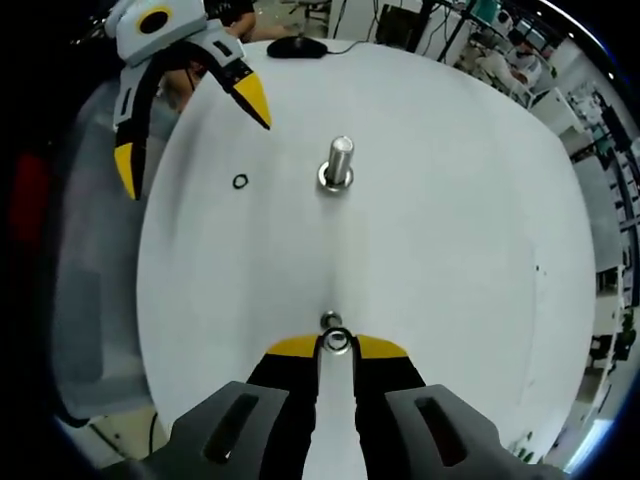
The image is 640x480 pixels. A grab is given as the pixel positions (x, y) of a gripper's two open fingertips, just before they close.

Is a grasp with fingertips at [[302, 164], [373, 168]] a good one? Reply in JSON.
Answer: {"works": true}

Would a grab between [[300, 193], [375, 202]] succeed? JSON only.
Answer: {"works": false, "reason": "misses"}

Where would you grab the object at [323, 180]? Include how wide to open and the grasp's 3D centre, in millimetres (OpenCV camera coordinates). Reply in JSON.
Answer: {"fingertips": [[316, 163], [360, 171]], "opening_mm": 40, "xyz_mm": [10, -69, 179]}

